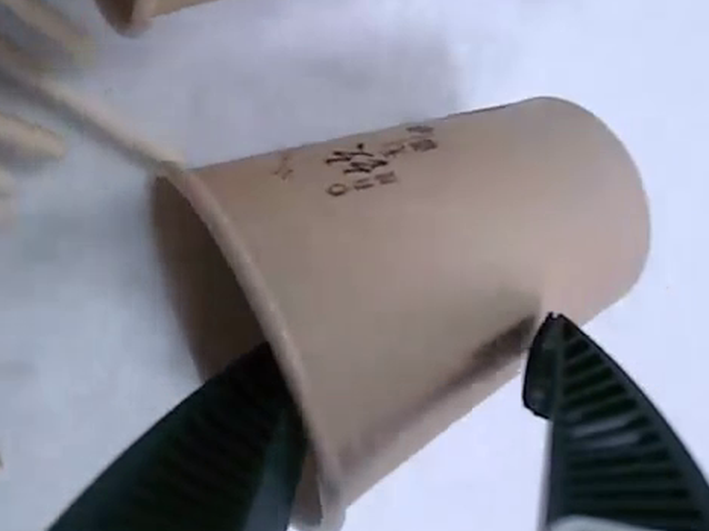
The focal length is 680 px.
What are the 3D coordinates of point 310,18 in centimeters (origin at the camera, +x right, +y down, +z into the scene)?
(-1.0, -5.9, 16.4)

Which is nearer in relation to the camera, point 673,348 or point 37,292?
point 37,292

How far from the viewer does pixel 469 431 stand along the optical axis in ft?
0.642

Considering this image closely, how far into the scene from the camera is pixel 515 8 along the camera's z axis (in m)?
0.180

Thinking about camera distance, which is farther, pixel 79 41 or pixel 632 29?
pixel 632 29

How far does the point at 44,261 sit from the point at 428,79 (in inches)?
3.97

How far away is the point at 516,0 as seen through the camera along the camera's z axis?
180 mm

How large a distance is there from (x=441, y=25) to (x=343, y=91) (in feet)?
0.103

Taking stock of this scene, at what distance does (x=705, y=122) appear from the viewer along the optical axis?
203 millimetres

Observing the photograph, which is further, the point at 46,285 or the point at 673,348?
the point at 673,348

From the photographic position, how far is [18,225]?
15.4 centimetres

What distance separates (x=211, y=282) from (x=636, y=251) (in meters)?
0.099

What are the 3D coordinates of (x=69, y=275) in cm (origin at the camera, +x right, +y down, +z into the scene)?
(-6.4, 0.2, 15.7)

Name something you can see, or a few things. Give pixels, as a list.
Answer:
- toppled paper cup (415, 241)

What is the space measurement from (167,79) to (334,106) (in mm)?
39

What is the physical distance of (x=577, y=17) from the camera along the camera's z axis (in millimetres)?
186

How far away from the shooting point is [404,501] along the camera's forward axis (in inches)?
7.49

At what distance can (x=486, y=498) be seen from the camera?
197 mm
